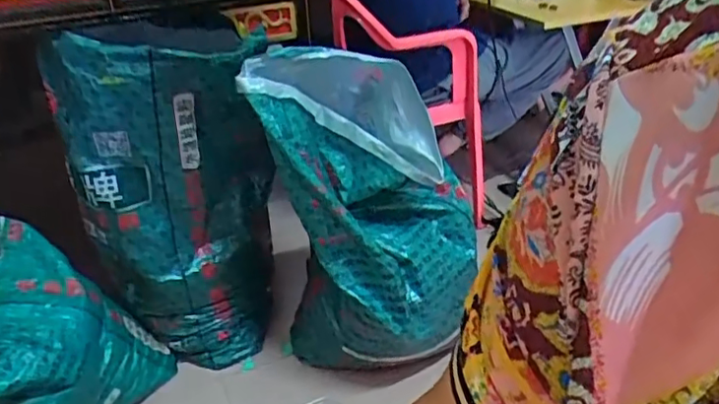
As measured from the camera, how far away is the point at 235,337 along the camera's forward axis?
112.5 centimetres

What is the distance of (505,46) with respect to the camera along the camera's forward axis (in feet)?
4.150

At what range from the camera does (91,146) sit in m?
0.874

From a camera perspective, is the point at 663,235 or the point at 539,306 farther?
the point at 539,306

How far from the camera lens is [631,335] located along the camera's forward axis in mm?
202

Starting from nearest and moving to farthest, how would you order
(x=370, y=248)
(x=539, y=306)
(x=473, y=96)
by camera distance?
(x=539, y=306)
(x=370, y=248)
(x=473, y=96)

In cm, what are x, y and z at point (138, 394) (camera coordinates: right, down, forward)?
(-38.1, 33.2, 102.0)

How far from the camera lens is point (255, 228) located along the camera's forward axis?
1.105 meters

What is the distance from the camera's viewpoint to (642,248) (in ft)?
0.641

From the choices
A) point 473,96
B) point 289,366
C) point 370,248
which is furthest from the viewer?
point 473,96

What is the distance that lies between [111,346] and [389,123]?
56.2 cm

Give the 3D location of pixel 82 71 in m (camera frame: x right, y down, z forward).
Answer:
(-0.375, -0.177, 0.801)

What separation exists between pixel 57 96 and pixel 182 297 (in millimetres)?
396

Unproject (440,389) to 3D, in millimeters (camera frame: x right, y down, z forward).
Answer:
(47, 109, 343)

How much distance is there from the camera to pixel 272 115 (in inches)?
31.71

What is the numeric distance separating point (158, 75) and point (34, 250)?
352 millimetres

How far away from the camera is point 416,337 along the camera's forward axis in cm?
97.8

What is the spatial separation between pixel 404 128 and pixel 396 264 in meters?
0.215

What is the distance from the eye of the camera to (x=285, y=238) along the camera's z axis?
1.361 meters

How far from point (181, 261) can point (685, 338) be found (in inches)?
36.58

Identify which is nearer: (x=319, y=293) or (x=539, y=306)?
(x=539, y=306)

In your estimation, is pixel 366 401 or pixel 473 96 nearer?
pixel 366 401

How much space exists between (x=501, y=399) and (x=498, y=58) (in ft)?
3.662
